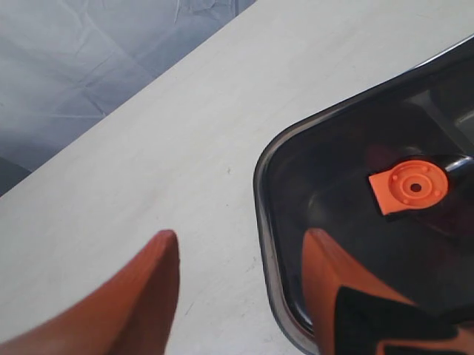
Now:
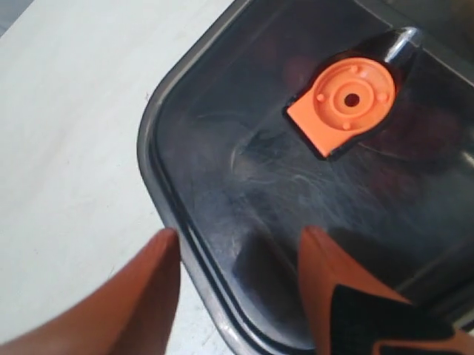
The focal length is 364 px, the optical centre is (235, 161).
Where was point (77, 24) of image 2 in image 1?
[195, 134]
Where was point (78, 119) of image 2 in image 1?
[189, 201]
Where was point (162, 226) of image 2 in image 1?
[255, 289]
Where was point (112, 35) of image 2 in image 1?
[223, 145]
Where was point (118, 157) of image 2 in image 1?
[221, 233]
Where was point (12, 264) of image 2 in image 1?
hidden
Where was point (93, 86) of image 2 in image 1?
[205, 178]
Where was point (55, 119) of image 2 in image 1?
[171, 200]
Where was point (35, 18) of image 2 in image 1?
[161, 127]
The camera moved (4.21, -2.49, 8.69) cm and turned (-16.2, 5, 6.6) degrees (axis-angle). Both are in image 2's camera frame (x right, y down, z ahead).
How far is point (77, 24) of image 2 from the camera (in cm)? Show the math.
Same point in image 1: (195, 134)
Lens distortion: small
Corrected for the turn = (195, 134) rotated by (16.2, -5, -6.6) degrees = (149, 32)
Shift in x = 149 − 77 = 72 px
Pixels from centre = 149 − 235 = -86 px
Depth = (focal length × move right − pixels from centre × move ahead) / shift = (364 × 4.21 − (-86) × 8.69) / 72 = (1532.44 − (-747.34)) / 72 = 2279.78 / 72 = 31.7 cm
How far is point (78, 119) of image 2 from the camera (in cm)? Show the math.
Same point in image 1: (189, 201)
Lens distortion: small
Corrected for the turn = (189, 201) rotated by (16.2, -5, -6.6) degrees = (155, 104)
Shift in x = 155 − 78 = 77 px
Pixels from centre = 155 − 235 = -80 px
Depth = (focal length × move right − pixels from centre × move ahead) / shift = (364 × 4.21 − (-80) × 8.69) / 77 = (1532.44 − (-695.2)) / 77 = 2227.64 / 77 = 28.9 cm
